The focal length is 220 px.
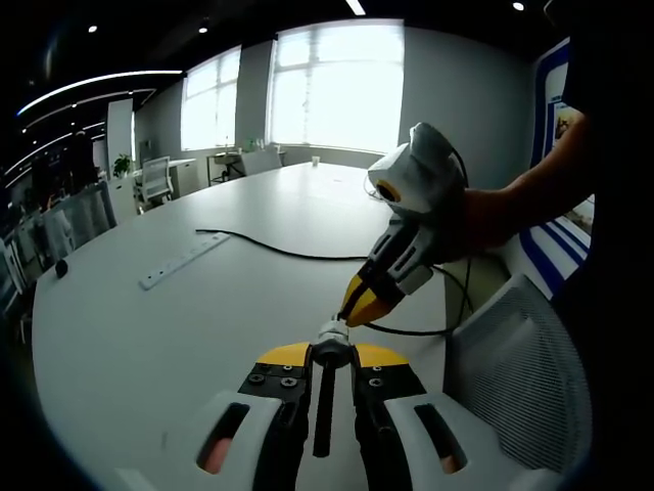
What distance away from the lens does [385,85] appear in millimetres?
1833

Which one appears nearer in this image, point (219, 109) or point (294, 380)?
point (294, 380)

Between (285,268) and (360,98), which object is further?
(360,98)

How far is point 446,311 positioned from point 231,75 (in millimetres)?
4074

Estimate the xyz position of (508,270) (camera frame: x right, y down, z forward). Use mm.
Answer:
(1978, 257, 1801)

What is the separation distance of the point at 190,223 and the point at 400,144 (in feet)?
6.945

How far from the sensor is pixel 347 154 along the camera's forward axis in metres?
2.353

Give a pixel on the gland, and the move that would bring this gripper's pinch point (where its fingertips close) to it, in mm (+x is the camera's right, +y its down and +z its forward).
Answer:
[332, 339], offset (-3, -8, -4)

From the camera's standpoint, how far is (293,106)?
237.1cm

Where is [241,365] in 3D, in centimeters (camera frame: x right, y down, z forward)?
(-12.4, 16.4, 24.9)

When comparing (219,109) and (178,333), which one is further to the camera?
(219,109)

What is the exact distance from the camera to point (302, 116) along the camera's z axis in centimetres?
238.7

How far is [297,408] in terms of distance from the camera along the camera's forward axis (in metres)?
0.057

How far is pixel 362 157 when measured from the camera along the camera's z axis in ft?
7.523

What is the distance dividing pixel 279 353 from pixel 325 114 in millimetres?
2742

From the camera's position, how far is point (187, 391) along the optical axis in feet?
0.626

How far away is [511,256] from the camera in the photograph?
177.0 cm

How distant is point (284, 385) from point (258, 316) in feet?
0.962
